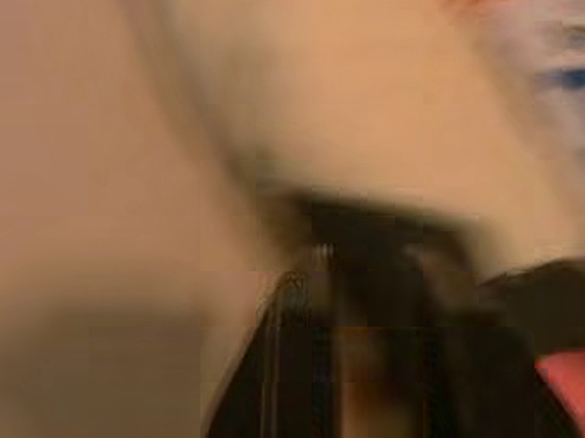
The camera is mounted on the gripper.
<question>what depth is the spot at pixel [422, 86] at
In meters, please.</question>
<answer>It's 0.202 meters away.</answer>
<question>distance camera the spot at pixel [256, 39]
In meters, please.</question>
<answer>Maybe 0.201 meters.</answer>
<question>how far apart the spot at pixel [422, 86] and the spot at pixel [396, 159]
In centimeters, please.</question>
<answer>2.8 centimeters or so.</answer>
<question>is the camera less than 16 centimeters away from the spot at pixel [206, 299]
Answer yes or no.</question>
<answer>no</answer>
